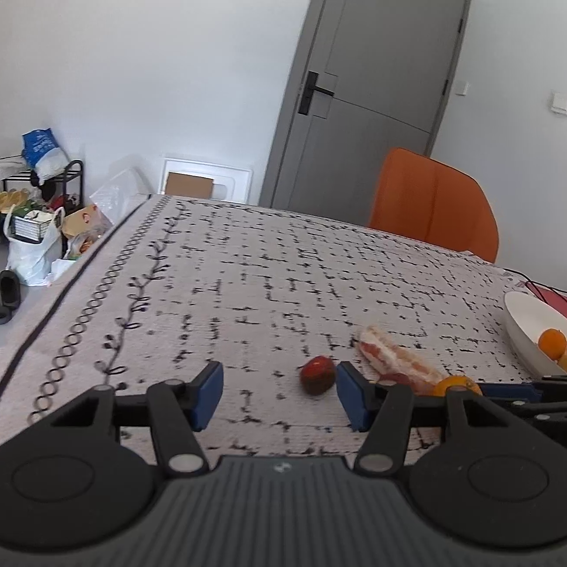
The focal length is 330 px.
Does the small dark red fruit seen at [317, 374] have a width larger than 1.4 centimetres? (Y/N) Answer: Y.
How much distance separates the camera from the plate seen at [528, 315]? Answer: 36.5 centimetres.
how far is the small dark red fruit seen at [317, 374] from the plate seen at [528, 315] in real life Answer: 36.9 centimetres.
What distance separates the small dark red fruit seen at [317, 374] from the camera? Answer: 19.8 centimetres.
